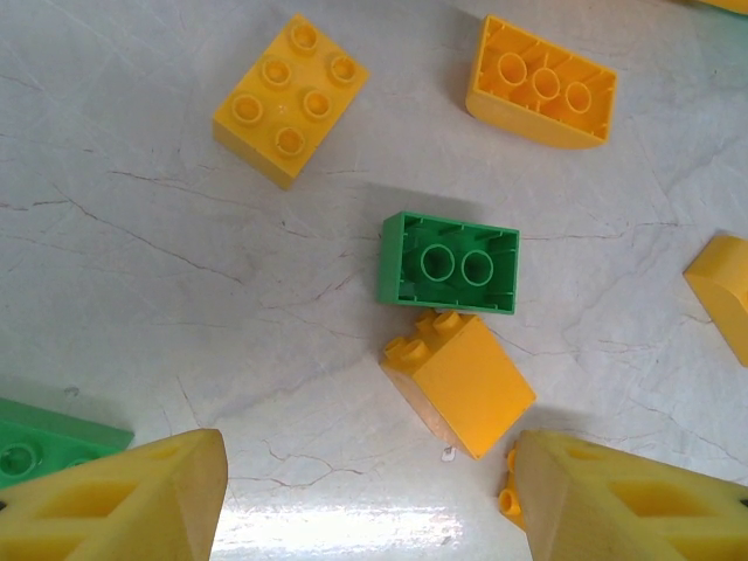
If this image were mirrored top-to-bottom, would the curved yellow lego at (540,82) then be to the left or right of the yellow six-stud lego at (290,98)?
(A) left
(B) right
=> B
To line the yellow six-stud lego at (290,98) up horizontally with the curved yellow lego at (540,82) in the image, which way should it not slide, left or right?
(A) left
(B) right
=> A
